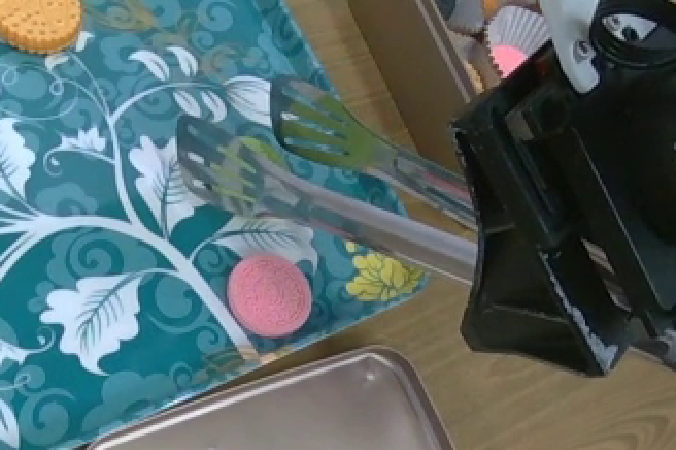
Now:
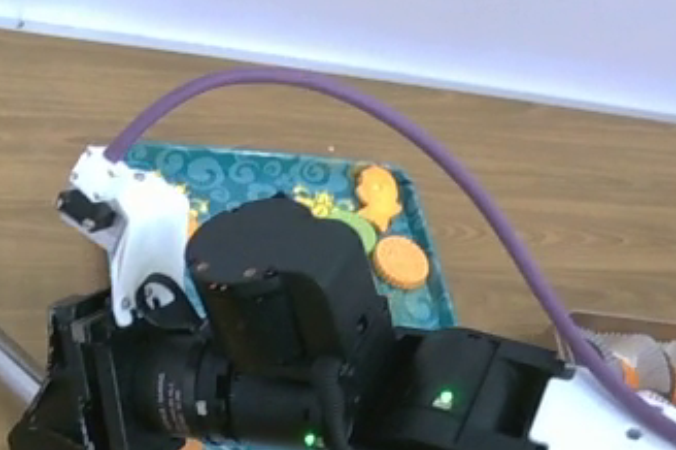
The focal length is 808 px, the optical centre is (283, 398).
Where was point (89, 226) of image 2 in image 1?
moved
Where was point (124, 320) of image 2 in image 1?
moved
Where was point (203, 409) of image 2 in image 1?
moved
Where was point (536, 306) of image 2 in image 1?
out of view
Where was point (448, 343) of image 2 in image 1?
moved
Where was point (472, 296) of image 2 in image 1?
out of view
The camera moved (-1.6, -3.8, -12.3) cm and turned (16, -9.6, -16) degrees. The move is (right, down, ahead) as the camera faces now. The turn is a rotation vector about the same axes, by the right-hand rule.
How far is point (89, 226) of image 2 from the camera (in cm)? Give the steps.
Same point in image 1: it moved, so can't triangulate
Estimated depth ≈ 39.0 cm
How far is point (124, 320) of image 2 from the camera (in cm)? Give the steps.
Same point in image 1: it moved, so can't triangulate
Estimated depth ≈ 39.6 cm
